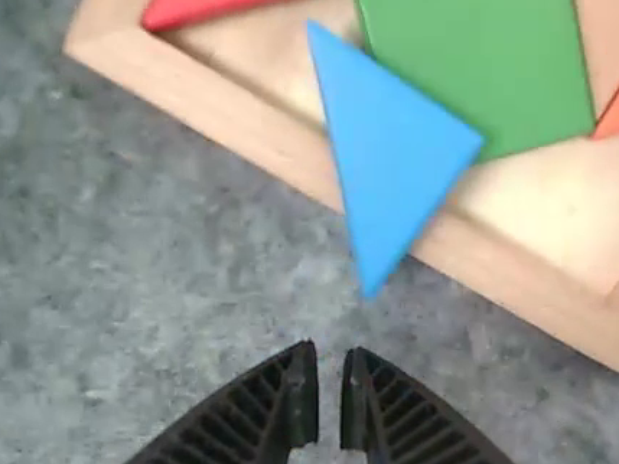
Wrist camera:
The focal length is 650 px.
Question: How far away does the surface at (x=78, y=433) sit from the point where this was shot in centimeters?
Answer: 14 centimeters

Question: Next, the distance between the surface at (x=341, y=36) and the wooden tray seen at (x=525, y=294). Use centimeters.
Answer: 6 centimeters

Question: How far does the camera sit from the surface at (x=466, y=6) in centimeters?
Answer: 11 centimeters

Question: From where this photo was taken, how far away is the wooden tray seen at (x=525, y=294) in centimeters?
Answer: 12 centimeters

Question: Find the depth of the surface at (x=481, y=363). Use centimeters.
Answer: 14 centimeters

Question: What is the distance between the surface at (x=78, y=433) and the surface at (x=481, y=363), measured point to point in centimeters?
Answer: 9 centimeters

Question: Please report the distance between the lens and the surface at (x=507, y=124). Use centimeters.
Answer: 12 centimeters

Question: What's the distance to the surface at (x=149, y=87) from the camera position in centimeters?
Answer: 12 centimeters

